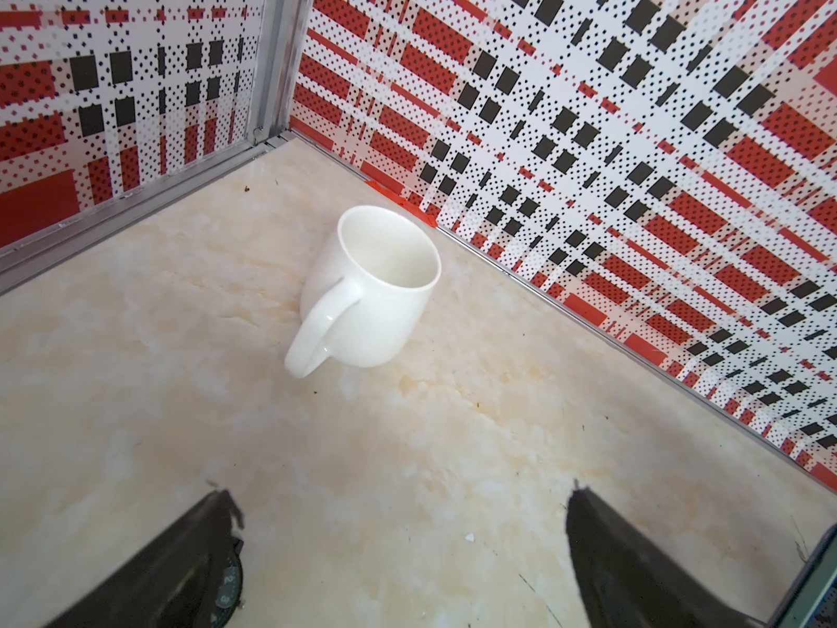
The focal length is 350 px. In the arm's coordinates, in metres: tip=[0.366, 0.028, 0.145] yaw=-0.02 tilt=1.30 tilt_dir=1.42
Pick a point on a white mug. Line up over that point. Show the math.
White mug: pixel (376, 256)
Where the gripper would land: (286, 598)
Error right in the image: about 0.015 m
Error up in the image: about 0.204 m
Image right, in the arm's axes = (cos(yaw), sin(yaw)) = (cos(-0.02), sin(-0.02)) = (1.000, -0.020)
Image up, in the arm's axes = (-sin(yaw), cos(yaw)) = (0.020, 1.000)
Move = error right * image right + error up * image up = 0.015 * (1.000, -0.020) + 0.204 * (0.020, 1.000) = (0.019, 0.204) m
Goal = tip + move = (0.366, 0.028) + (0.019, 0.204) = (0.385, 0.232) m
Distance to move = sqrt(0.019^2 + 0.204^2) = 0.205 m
Lined up before the move (within 0.02 m)? 0.205 >= 0.02, so no
